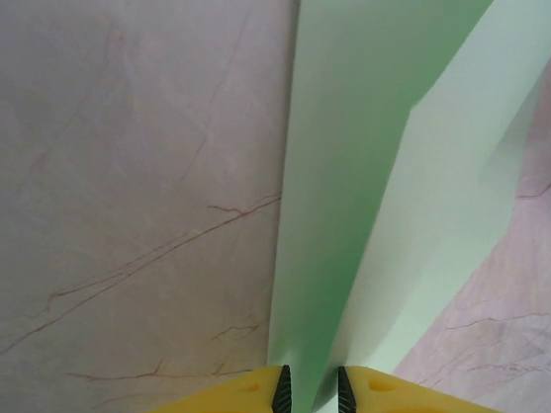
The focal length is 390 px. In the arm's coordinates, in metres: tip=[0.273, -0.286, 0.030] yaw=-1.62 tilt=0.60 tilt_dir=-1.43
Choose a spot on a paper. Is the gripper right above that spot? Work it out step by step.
Paper: at (374, 58)
Going straight down, the gripper lands at: (295, 366)
Gap right in the image: about 0.021 m
Gap up in the image: about 0.073 m
Image right, in the arm's axes = (cos(yaw), sin(yaw)) = (cos(-1.62), sin(-1.62)) = (-0.049, -0.999)
Image up, in the arm's axes = (-sin(yaw), cos(yaw)) = (0.999, -0.049)
Move = gap right * image right + gap up * image up = 0.021 * (-0.049, -0.999) + 0.073 * (0.999, -0.049) = (0.072, -0.025) m
New position = tip + move = (0.273, -0.286) + (0.072, -0.025) = (0.345, -0.311) m
Length of the move = sqrt(0.072^2 + (-0.025)^2) = 0.076 m
Lined up (within 0.02 m)? 0.076 >= 0.02, so no
